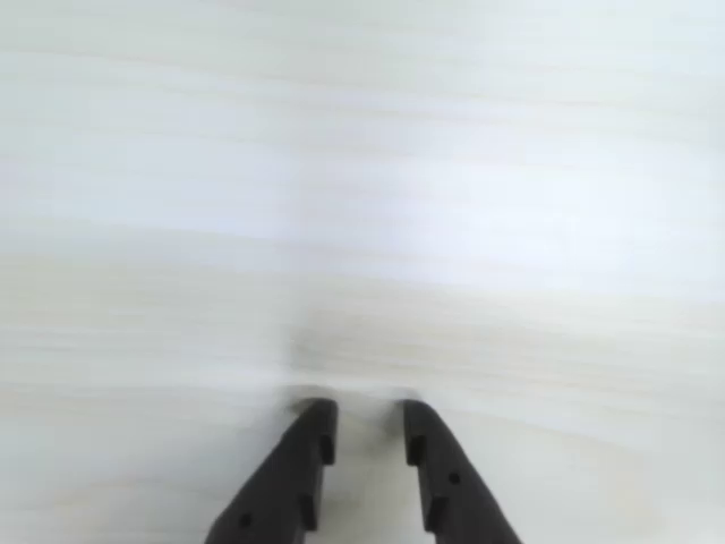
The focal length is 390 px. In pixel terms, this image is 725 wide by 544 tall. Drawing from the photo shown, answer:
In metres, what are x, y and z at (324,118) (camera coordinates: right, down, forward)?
(-0.002, -0.053, 0.117)

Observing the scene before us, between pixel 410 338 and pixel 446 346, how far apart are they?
11 mm

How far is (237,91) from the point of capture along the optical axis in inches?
4.58

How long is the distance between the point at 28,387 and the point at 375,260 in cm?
11.2

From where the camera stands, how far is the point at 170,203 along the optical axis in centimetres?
11.7

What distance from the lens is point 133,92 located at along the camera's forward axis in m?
0.116

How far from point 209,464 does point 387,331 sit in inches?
2.66

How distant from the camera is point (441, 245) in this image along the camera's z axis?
117mm

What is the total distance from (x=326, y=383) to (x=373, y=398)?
0.015m

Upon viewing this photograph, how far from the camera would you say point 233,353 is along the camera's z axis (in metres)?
0.119

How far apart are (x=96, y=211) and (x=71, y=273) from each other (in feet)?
0.066

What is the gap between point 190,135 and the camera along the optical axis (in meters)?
0.117

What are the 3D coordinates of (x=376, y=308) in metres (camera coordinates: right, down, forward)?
(0.014, 0.003, 0.118)

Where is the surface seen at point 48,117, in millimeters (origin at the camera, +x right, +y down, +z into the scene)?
(-84, -54, 117)

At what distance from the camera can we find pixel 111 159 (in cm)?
11.7

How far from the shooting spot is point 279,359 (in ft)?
0.389

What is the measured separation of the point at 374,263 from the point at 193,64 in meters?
0.079

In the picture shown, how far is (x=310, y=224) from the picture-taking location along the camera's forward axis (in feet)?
0.385
